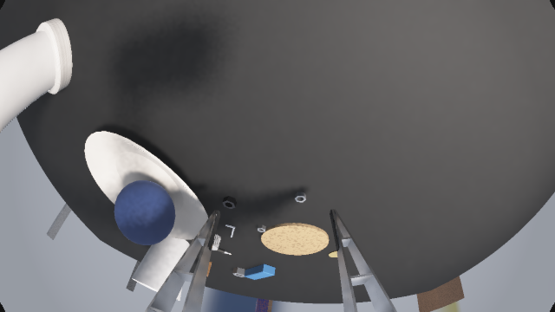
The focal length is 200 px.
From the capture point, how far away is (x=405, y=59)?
0.314 feet

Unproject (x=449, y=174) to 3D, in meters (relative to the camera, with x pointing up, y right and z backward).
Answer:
(-0.020, 0.182, -0.149)

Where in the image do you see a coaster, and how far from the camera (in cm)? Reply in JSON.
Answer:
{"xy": [295, 238], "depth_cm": 23.5}

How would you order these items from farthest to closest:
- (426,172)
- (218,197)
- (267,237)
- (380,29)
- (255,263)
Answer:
(255,263) > (267,237) > (218,197) > (426,172) > (380,29)

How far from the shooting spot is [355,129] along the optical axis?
0.13 m

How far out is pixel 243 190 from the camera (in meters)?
0.19

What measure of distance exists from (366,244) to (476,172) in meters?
0.18

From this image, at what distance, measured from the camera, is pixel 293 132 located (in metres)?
0.14

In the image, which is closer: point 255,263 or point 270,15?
point 270,15

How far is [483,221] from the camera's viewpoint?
0.21 meters

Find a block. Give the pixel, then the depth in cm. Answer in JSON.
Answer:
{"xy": [259, 271], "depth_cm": 31.3}

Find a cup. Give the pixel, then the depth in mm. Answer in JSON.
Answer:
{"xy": [159, 263], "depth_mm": 238}

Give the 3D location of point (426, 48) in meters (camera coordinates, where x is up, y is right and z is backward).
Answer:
(0.070, 0.097, -0.087)

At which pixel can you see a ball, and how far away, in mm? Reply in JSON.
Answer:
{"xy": [144, 212], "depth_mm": 145}

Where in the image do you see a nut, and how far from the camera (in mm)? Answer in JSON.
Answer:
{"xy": [301, 198], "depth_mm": 185}

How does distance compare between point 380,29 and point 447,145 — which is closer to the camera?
point 380,29

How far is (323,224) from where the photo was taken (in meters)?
0.21

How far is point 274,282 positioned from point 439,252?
1.288 feet

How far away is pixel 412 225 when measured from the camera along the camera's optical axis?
0.21 m

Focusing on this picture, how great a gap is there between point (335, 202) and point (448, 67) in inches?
6.29

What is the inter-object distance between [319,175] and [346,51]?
0.338 feet

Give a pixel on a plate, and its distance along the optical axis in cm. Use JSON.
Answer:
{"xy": [133, 165], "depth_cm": 18.3}

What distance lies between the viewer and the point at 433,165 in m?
0.14
